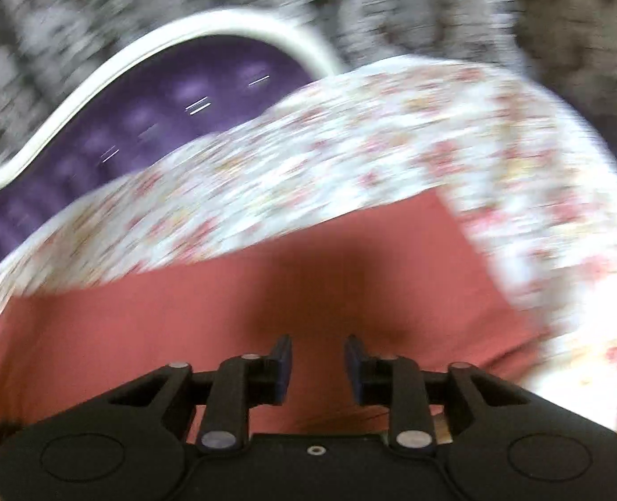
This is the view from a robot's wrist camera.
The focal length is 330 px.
### Are the camera and the surface at (539,81) separated by more than 20 centimeters? Yes or no?
yes

### the camera and the surface at (257,416) less than 8.9 centimeters apart? Yes or no?
no

### Checking: how far is the surface at (126,121) from my camera right now in centimetres? Leave out the unit.
48.0

